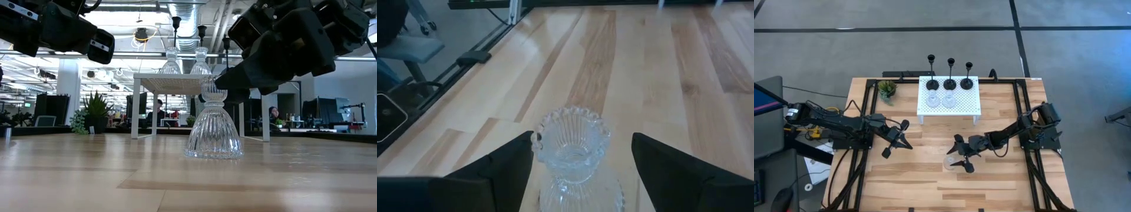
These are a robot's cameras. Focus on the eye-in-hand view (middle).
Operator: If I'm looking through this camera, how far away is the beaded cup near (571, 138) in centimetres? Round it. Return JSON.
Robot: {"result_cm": 11}
